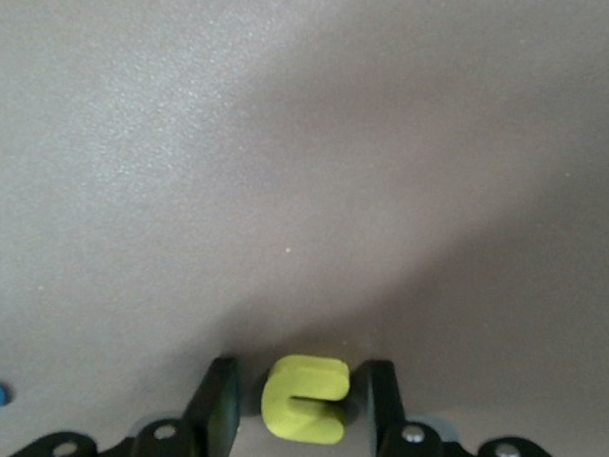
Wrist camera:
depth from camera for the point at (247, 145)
The distance between the lens and the point at (247, 145) is 14.6 cm.
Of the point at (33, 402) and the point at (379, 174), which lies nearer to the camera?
Measured from the camera, the closer of the point at (33, 402) and the point at (379, 174) is the point at (379, 174).
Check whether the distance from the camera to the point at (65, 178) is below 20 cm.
Yes.
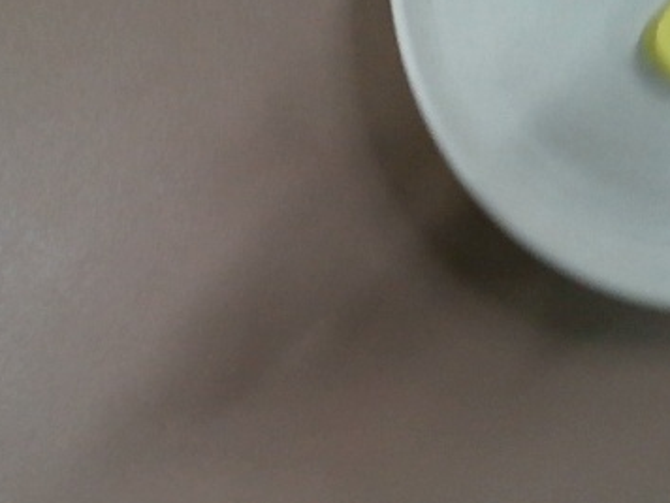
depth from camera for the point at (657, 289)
The distance between the lens and the point at (657, 289) is 22.3 cm.
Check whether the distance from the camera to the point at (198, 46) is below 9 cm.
No.
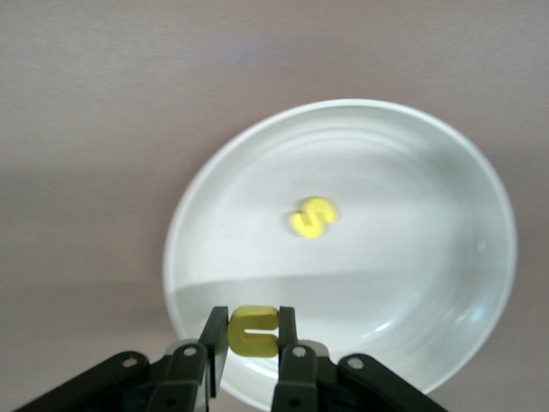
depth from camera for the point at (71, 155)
The distance between the lens and the point at (71, 155) is 19.1 cm.
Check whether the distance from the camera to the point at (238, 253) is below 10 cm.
No.
